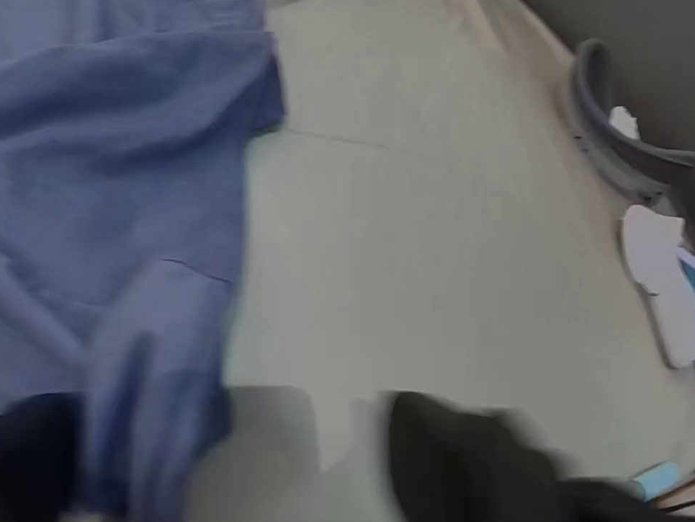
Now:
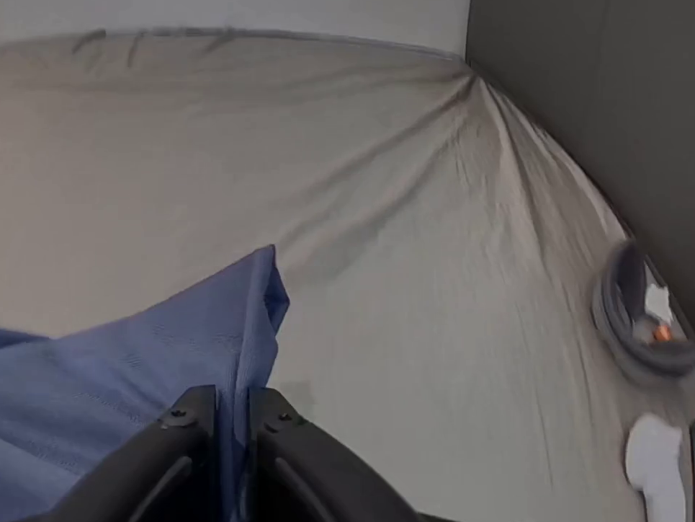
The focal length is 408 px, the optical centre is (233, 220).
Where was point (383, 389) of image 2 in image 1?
[339, 95]
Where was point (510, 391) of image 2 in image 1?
[491, 138]
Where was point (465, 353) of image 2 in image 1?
[434, 91]
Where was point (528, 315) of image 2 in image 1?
[499, 86]
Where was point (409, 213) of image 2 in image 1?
out of view
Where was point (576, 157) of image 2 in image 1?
[536, 6]
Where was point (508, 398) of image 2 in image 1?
[491, 144]
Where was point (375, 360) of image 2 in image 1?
[327, 70]
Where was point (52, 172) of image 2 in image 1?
out of view
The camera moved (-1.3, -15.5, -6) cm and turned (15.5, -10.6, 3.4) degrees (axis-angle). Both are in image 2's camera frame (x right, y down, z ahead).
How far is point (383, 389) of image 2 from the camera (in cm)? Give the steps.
Match in image 1: (339, 95)
Lens distortion: too large to triangulate
Estimated depth ≈ 30.2 cm
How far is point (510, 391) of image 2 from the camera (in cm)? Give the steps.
Match in image 1: (491, 138)
Lens distortion: too large to triangulate
Estimated depth ≈ 28.5 cm
